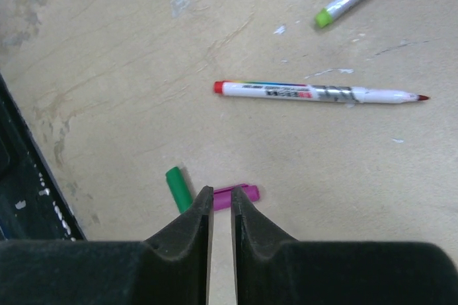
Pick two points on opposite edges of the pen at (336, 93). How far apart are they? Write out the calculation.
True span ≈ 13.5 cm
Opposite edges: (214, 87), (429, 98)
Span in pixels = √((429 − 214)² + (98 − 87)²) = 215 px
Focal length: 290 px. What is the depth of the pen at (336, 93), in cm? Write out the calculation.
Depth = focal length × true span / span in pixels = 290 × 13.5 / 215 = 18.2 cm
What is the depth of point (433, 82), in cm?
17.2
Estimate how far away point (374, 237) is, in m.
0.178
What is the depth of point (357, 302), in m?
0.030
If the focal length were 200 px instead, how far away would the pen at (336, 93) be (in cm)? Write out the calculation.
Depth = focal length × true span / span in pixels = 200 × 13.5 / 215 = 12.6 cm
